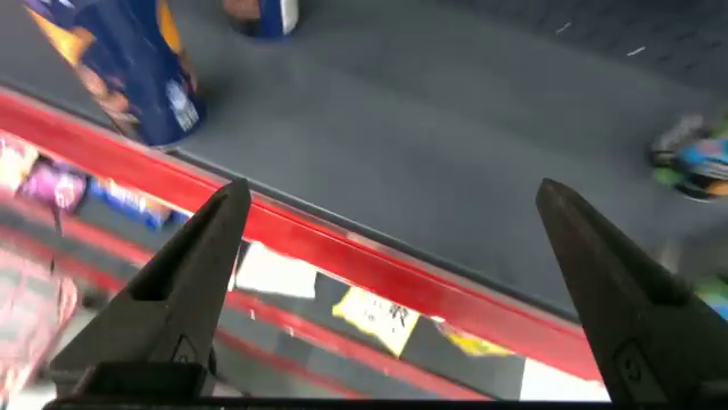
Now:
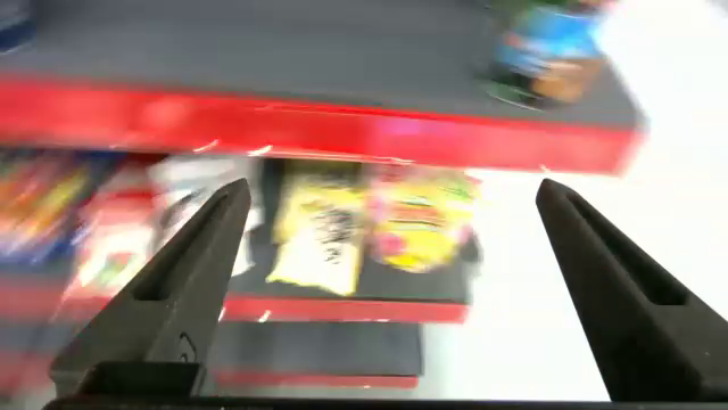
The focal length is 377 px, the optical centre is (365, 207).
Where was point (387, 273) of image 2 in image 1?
[443, 345]
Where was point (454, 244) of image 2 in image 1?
hidden
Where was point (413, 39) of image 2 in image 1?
hidden
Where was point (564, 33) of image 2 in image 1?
out of view
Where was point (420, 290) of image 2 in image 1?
[469, 376]
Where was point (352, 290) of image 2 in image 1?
[400, 351]
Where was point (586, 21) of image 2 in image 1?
out of view
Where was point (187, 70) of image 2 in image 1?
[326, 194]
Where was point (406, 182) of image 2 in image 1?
hidden
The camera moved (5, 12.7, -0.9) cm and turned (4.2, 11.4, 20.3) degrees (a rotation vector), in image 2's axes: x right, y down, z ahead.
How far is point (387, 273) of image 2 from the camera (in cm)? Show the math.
Same point in image 1: (443, 345)
Lens distortion: small
Without the rotation = (443, 345) rotated by (-4.2, -11.4, -20.3) degrees = (417, 349)
Parallax in y = 349 − 273 = 76 px
Pixels from centre = 349 − 207 = 142 px
Depth = (focal length × move down − pixels from centre × move ahead) / parallax = (377 × 12.7 − 142 × (-0.9)) / 76 = (4787.9 − (-127.8)) / 76 = 4915.7 / 76 = 64.7 cm
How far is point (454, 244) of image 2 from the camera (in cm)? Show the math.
Same point in image 1: hidden, so can't triangulate
Estimated depth ≈ 67.9 cm
